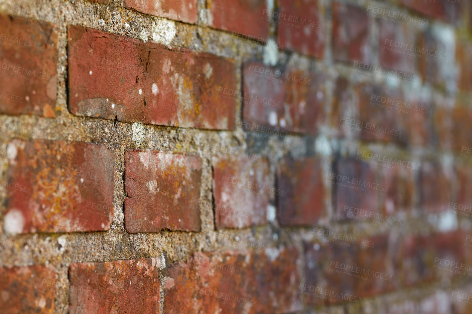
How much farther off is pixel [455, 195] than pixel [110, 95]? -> ~26.5 centimeters
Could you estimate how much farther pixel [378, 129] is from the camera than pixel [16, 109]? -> ~21.8 centimeters
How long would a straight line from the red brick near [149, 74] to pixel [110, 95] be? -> ~4.0 centimeters
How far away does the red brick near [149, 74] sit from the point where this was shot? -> ~49.8 centimeters
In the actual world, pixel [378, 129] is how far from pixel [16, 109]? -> ~38.7 centimeters
